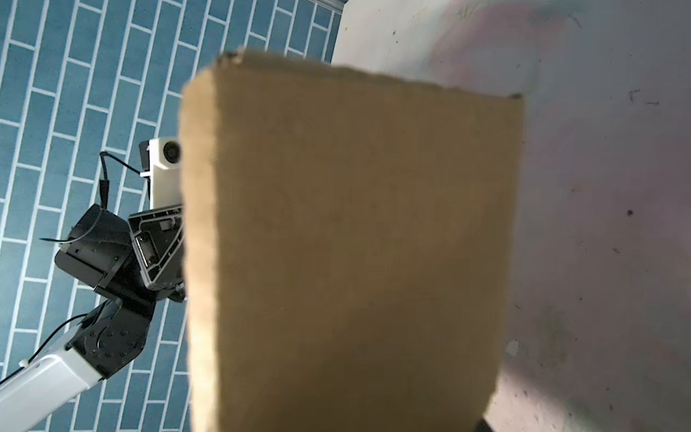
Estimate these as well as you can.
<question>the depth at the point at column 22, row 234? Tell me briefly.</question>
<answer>Roughly 645 mm.</answer>
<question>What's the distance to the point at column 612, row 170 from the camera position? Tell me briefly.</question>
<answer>211 mm.</answer>
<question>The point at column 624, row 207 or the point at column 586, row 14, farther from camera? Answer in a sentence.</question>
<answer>The point at column 586, row 14 is the farther one.</answer>
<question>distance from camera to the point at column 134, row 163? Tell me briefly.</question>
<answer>Roughly 694 mm from the viewpoint.</answer>
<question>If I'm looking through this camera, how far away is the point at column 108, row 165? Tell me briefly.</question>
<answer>Around 678 mm.</answer>
